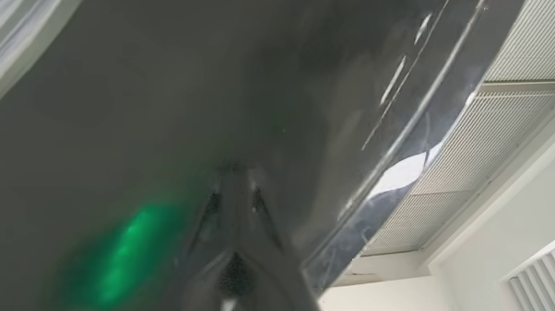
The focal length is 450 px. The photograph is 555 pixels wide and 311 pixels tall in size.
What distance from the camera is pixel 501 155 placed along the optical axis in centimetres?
219.8

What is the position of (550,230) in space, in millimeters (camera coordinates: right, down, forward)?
(1144, 312, 2021)

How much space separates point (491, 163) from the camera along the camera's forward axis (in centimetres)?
224.1

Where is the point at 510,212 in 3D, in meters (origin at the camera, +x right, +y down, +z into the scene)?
(1.087, 0.262, 2.241)

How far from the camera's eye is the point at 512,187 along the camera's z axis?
220.9cm

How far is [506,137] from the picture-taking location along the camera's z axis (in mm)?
2073

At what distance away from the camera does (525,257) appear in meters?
2.150

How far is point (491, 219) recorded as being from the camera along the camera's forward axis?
235.6 centimetres

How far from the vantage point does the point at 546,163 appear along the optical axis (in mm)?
2049

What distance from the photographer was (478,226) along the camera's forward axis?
8.006 ft

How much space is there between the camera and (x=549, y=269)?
203.4cm
